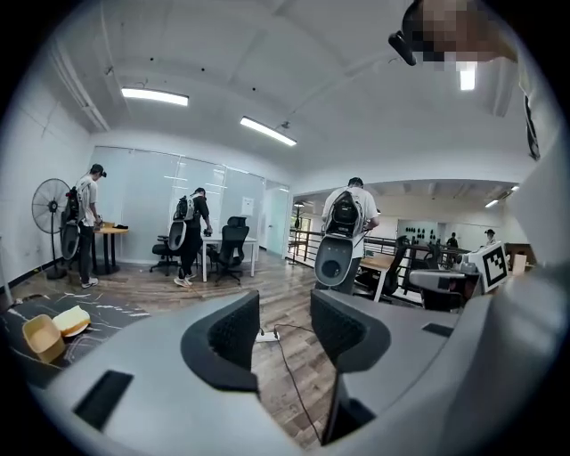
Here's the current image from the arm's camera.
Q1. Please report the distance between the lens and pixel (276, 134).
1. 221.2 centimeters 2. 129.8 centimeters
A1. 1

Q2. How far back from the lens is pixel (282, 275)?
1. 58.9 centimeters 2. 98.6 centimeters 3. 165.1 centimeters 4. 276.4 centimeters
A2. 4

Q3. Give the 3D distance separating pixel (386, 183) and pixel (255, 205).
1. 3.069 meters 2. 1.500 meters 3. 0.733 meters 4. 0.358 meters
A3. 1

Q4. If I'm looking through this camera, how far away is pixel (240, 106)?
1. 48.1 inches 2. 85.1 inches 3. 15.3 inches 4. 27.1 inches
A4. 2

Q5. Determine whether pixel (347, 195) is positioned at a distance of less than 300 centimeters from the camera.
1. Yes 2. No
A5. 1

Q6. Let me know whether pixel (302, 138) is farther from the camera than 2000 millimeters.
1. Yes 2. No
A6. 1

